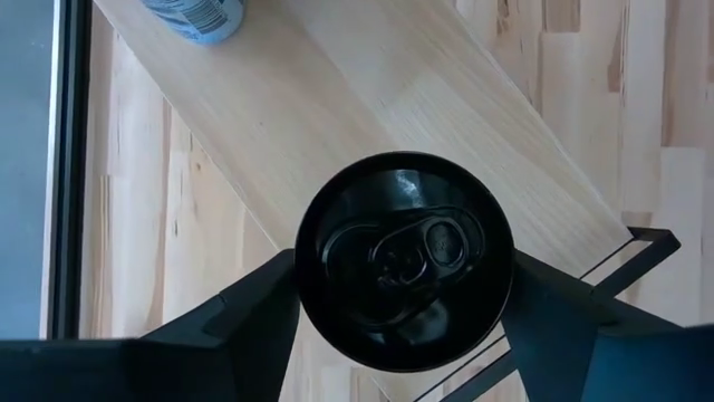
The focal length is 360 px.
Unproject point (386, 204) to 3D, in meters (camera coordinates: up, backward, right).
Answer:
(0.000, -0.092, 0.007)

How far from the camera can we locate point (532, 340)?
0.081 metres

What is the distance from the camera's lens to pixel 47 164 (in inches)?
16.39

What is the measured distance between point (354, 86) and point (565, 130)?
26.3 centimetres

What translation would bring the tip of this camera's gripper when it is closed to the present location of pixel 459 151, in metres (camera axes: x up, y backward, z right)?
(0.054, -0.133, 0.057)

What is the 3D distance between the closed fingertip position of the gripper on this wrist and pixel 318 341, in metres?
0.313

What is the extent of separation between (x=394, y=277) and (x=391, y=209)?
1.7cm

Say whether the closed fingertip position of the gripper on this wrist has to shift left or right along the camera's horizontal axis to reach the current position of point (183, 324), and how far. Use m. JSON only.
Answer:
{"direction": "left", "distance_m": 0.041}

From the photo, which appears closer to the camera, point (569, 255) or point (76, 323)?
point (569, 255)

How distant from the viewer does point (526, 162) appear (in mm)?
241

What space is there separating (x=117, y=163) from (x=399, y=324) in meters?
0.426

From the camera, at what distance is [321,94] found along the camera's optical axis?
247 mm

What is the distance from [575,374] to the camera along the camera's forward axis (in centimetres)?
6.7

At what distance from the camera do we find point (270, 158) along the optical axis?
24.7 centimetres

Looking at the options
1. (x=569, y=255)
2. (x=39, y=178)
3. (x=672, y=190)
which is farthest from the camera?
(x=39, y=178)

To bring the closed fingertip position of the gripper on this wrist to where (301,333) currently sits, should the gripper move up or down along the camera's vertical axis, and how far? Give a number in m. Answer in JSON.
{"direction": "down", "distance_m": 0.121}

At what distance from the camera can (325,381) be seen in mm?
388

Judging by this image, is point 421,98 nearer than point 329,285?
No

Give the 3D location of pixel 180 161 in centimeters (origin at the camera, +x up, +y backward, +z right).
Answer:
(4.7, -39.7, -19.8)

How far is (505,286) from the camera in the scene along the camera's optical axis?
89 millimetres

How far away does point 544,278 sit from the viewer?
0.081m

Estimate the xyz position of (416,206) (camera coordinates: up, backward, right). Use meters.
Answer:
(-0.001, -0.091, 0.014)

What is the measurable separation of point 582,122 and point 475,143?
0.219m

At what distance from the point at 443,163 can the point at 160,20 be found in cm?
25.2

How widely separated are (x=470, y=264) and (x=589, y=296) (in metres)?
0.025

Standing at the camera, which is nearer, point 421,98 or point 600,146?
point 421,98

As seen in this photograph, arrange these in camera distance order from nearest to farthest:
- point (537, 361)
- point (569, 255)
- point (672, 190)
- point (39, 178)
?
point (537, 361)
point (569, 255)
point (672, 190)
point (39, 178)
